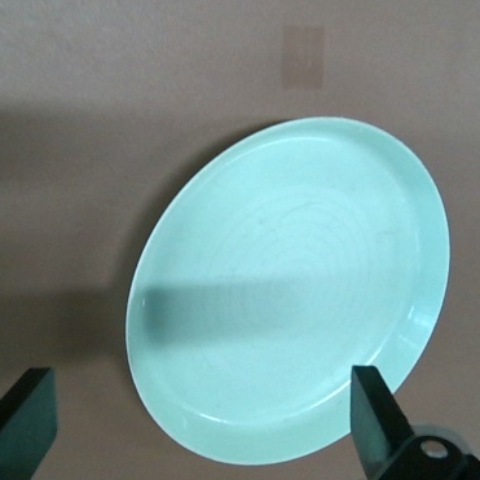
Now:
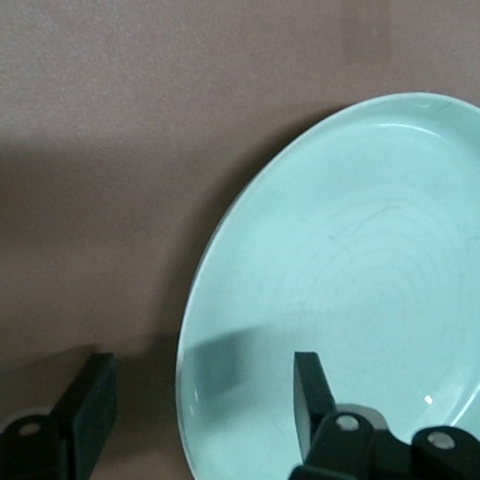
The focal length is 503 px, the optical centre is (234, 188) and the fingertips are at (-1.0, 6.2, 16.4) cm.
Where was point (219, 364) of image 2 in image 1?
[163, 308]
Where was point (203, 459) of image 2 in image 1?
[144, 374]
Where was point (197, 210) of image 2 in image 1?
[154, 191]
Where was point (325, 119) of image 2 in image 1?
[259, 132]
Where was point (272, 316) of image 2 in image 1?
[208, 276]
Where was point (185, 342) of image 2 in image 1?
[136, 289]
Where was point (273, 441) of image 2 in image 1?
[203, 372]
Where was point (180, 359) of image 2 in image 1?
[131, 301]
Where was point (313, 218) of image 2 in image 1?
[247, 205]
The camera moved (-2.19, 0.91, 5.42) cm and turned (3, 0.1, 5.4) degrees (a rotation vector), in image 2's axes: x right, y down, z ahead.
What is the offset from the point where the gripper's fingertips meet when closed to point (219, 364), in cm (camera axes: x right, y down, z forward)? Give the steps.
Same point in image 1: (163, 308)
Lens distortion: small
Without the rotation = (163, 308) rotated by (-3, -0.1, -5.4) degrees = (174, 343)
Disparity in x = 174 - 219 = -45 px
Pixels from centre = 174 - 234 = -60 px
Depth = (focal length × move right - pixels from centre × move ahead) / disparity = (503 × (-2.19) - (-60) × 5.42) / (-45) = (-1101.57 - (-325.2)) / (-45) = -776.37 / (-45) = 17.3 cm
Right of the camera = (x - centre x) × depth / focal length = (219 - 234) × 17.3 / 503 = -0.5 cm
Down from the camera = (y - centre y) × depth / focal length = (364 - 188) × 17.3 / 503 = 6.1 cm
Offset = (right, down, depth) - fingertips = (-0.5, 6.1, 17.3) - (-1.0, 6.2, 16.4) = (0.5, -0.1, 0.9) cm
Between the fingers? maybe
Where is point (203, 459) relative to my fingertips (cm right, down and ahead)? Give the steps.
Same point in image 1: (144, 374)
Lens distortion: small
Without the rotation = (144, 374) rotated by (-3, -0.1, -5.4) degrees = (161, 413)
Disparity in y = 413 - 459 = -46 px
Pixels from centre = 413 - 188 = 225 px
Depth = (focal length × move down - pixels from centre × move ahead) / disparity = (503 × 0.91 - 225 × 5.42) / (-46) = (457.73 - 1219.5) / (-46) = -761.77 / (-46) = 16.6 cm
Right of the camera ≈ -1.0 cm
Down from the camera ≈ 9.1 cm
Offset = (right, down, depth) - fingertips = (-1.0, 9.1, 16.6) - (-1.0, 6.2, 16.4) = (0.0, 2.9, 0.2) cm
Between the fingers? no
